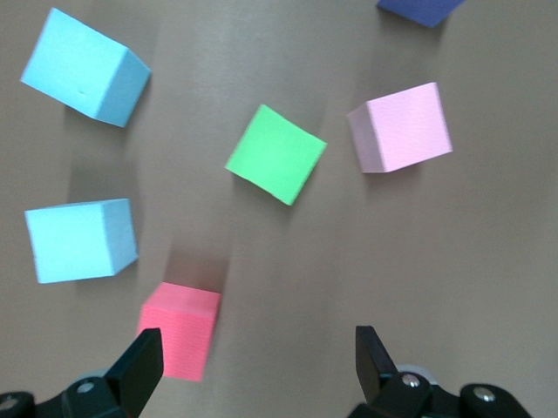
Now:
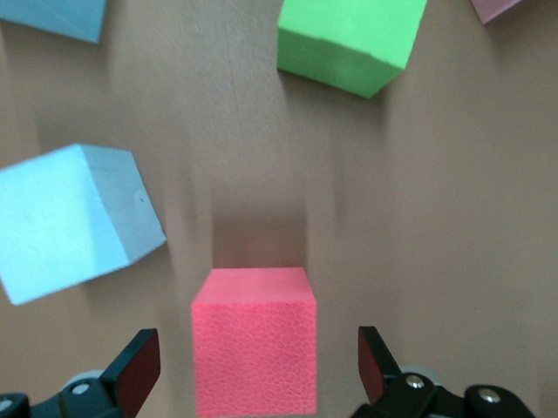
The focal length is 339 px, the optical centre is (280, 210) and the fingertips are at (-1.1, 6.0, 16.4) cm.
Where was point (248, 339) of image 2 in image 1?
[171, 332]
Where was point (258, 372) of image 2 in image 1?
[172, 352]
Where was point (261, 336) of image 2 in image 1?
[178, 332]
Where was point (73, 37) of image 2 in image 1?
[108, 123]
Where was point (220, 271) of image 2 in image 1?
[166, 284]
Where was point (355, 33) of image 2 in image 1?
[266, 181]
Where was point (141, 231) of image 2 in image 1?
[124, 252]
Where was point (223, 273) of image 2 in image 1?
[168, 286]
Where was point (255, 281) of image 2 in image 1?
[185, 297]
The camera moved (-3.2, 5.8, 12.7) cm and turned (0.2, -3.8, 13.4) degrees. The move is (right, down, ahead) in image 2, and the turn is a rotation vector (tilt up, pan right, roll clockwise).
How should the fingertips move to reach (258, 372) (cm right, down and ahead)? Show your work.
In image 1: (172, 352)
Lens distortion: small
With the camera's turn undone = (172, 352) rotated by (-0.2, 3.8, -13.4) degrees = (231, 369)
Disparity in x = 231 - 258 = -27 px
Pixels from centre = 231 - 280 = -49 px
Depth = (focal length * move right - pixels from centre * move ahead) / disparity = (339 * (-3.2) - (-49) * 12.7) / (-27) = (-1084.8 - (-622.3)) / (-27) = -462.5 / (-27) = 17.1 cm
Right of the camera = (x - centre x) * depth / focal length = (258 - 280) * 17.1 / 339 = -1.1 cm
Down from the camera = (y - centre y) * depth / focal length = (372 - 210) * 17.1 / 339 = 8.2 cm
Offset = (right, down, depth) - fingertips = (-1.1, 8.2, 17.1) - (-1.1, 6.0, 16.4) = (0.0, 2.2, 0.7) cm
Is that point where the fingertips would close? no
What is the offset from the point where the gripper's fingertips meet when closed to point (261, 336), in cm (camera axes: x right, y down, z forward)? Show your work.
In image 1: (178, 332)
Lens distortion: small
With the camera's turn undone = (178, 332) rotated by (-0.2, 3.8, -13.4) degrees = (232, 349)
Disparity in x = 232 - 261 = -29 px
Pixels from centre = 232 - 280 = -48 px
Depth = (focal length * move right - pixels from centre * move ahead) / disparity = (339 * (-3.2) - (-48) * 12.7) / (-29) = (-1084.8 - (-609.6)) / (-29) = -475.2 / (-29) = 16.4 cm
Right of the camera = (x - centre x) * depth / focal length = (261 - 280) * 16.4 / 339 = -0.9 cm
Down from the camera = (y - centre y) * depth / focal length = (336 - 210) * 16.4 / 339 = 6.1 cm
Offset = (right, down, depth) - fingertips = (-0.9, 6.1, 16.4) - (-1.1, 6.0, 16.4) = (0.2, 0.1, 0.0) cm
Is that point where the fingertips would close? yes
